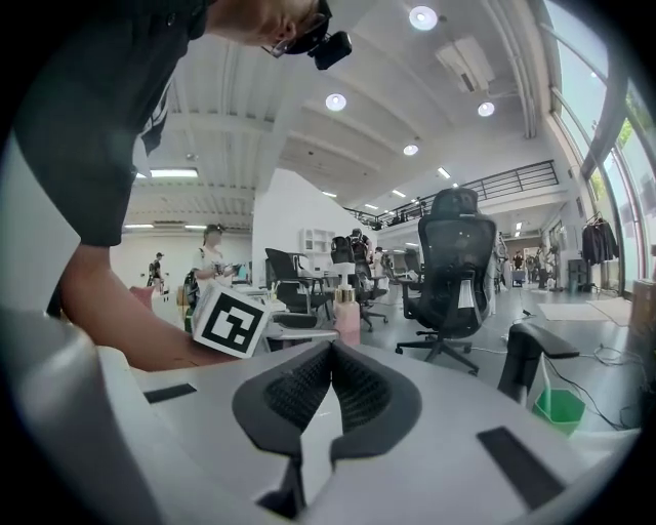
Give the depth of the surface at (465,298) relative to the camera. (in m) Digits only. 0.667
